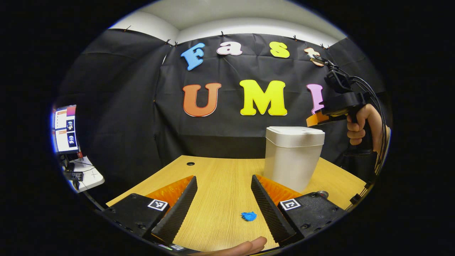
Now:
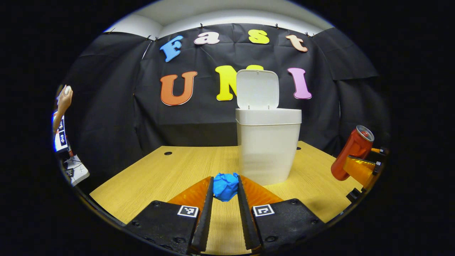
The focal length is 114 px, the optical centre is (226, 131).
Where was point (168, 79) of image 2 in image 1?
[191, 88]
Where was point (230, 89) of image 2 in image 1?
[254, 104]
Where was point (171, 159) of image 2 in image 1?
[195, 169]
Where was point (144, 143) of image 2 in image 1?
[163, 151]
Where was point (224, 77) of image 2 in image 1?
[248, 92]
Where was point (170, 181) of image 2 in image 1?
[199, 193]
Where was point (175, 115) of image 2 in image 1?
[198, 126]
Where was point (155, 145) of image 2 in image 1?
[175, 154]
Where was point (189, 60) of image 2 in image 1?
[212, 71]
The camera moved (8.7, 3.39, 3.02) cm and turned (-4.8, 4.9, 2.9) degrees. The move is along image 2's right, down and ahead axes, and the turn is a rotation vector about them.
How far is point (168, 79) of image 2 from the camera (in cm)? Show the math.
In image 1: (191, 88)
Lens distortion: too large to triangulate
Depth ≈ 68.1 cm
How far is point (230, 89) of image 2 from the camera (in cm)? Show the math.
In image 1: (254, 104)
Lens distortion: too large to triangulate
Depth ≈ 69.6 cm
